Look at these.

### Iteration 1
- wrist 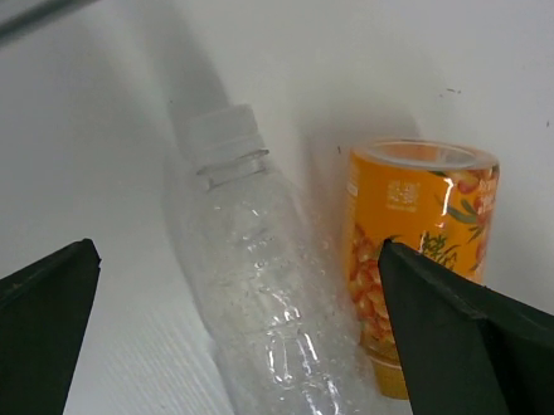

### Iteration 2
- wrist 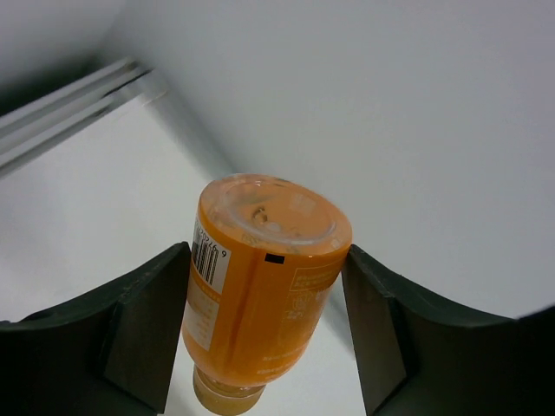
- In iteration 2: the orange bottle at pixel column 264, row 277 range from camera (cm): 11.5
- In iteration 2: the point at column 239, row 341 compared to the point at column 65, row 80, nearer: point at column 239, row 341
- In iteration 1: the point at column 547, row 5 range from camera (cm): 28.1
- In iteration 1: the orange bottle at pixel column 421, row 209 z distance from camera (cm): 19.4
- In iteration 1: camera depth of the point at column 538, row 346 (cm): 7.1
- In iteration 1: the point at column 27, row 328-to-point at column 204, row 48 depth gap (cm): 13.5
